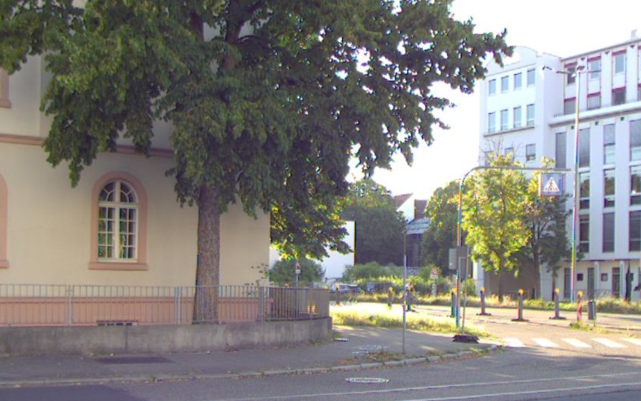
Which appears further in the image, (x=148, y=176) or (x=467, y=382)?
(x=148, y=176)

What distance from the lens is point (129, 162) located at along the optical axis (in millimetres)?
21105

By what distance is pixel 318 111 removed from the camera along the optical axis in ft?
58.6

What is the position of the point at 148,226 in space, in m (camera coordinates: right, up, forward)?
(-4.59, -0.66, 21.22)

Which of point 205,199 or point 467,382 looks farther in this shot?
point 205,199

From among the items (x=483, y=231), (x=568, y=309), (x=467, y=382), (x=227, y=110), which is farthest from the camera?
(x=483, y=231)

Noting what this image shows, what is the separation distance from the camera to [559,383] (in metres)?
12.4

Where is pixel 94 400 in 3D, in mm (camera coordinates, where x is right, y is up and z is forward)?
(-2976, -2532, 10305)

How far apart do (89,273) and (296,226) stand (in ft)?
65.0

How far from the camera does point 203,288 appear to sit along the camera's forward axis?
18937 millimetres

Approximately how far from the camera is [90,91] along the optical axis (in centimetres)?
1454

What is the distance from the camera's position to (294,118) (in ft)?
60.0

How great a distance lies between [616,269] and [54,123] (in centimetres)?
5855

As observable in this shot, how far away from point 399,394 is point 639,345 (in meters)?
13.3

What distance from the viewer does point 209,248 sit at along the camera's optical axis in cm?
1897

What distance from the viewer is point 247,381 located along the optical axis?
1282cm

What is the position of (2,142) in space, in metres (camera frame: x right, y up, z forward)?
(-7.77, 1.35, 19.51)

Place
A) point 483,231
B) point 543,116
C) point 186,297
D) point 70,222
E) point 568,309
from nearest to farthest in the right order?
1. point 70,222
2. point 186,297
3. point 568,309
4. point 483,231
5. point 543,116

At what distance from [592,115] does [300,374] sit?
61.6 metres

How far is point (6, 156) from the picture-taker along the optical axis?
64.1 feet

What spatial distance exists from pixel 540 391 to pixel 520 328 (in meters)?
19.2

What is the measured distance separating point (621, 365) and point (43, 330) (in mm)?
11586
